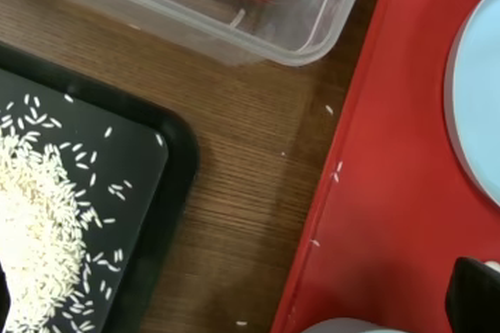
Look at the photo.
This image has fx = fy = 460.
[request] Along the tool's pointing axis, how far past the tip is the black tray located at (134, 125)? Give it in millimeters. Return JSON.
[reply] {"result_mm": 159}
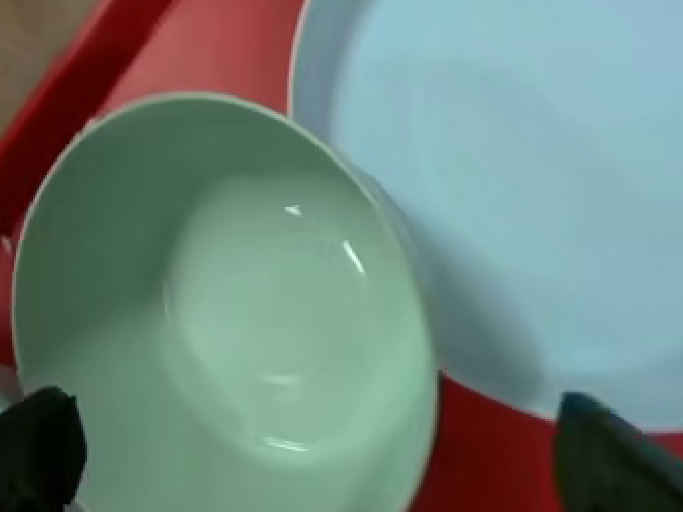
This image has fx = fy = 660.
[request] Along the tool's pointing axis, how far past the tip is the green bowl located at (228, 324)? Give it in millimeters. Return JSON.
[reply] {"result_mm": 103}
